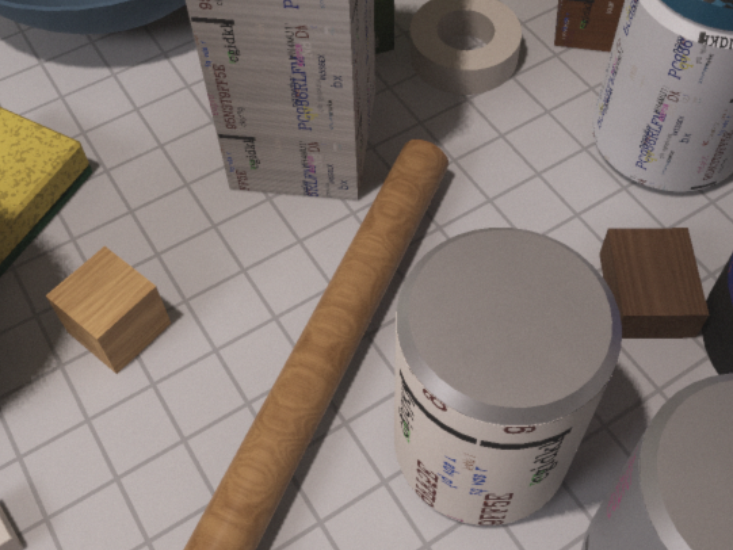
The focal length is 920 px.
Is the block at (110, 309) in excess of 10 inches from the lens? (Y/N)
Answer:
Y
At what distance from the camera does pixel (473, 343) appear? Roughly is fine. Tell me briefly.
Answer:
Depth: 12 inches.
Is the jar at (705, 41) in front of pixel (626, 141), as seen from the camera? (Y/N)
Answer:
Y
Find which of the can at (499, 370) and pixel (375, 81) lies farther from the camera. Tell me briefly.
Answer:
Pixel (375, 81) is further away.
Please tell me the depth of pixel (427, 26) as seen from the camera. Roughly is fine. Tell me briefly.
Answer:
20 inches.
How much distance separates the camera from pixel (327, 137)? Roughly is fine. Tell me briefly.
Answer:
Close to 17 inches.
